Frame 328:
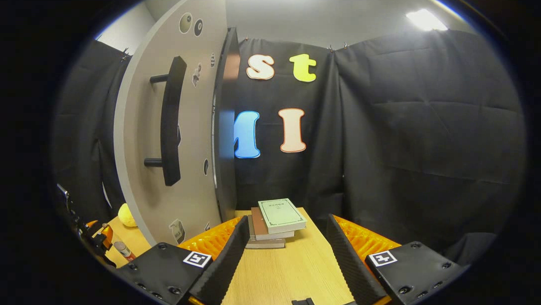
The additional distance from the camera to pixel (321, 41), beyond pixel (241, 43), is 15.8 cm.
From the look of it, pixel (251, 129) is 92.1 cm from the camera.
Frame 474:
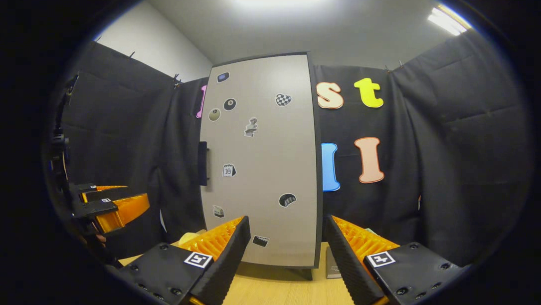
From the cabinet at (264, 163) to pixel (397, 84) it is 124.0 cm.
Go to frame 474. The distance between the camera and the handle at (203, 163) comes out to 35.3 cm.
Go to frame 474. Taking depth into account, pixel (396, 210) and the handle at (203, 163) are 109.1 cm apart.
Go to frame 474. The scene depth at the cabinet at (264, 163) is 32.4 cm.
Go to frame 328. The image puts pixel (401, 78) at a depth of 52.2 cm.
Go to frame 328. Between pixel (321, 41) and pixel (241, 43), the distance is 69.8 cm.
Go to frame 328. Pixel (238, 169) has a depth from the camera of 92.3 cm.
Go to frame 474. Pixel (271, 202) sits 31.4 cm from the camera.
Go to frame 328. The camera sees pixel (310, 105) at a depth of 100.2 cm.
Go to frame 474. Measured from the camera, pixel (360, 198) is 81.8 cm away.
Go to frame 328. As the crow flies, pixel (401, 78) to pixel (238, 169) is 107.8 cm.
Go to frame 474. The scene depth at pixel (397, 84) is 82.0 cm.
